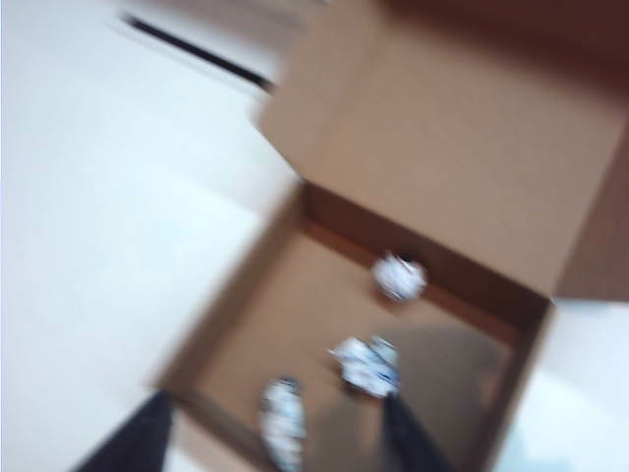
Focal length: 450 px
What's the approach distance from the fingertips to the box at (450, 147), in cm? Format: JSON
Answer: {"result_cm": 25.5}
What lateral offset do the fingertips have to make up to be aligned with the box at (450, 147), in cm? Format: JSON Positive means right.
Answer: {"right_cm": 10.0}
